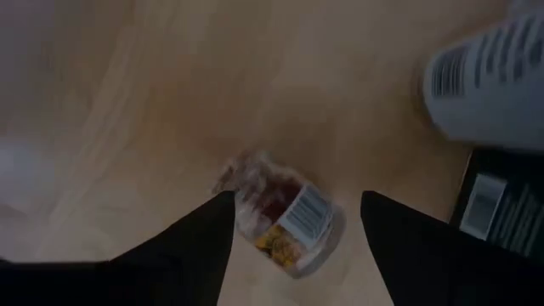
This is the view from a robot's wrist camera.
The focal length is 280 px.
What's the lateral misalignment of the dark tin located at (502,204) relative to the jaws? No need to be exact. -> I'd say 9 centimetres right.
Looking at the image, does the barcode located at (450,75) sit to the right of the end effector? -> Yes
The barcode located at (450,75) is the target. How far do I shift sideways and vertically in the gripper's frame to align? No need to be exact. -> Go 6 centimetres right and 5 centimetres up.
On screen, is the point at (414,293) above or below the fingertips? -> The point at (414,293) appears below the fingertips in the shot.
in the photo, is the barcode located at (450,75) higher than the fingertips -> Yes.
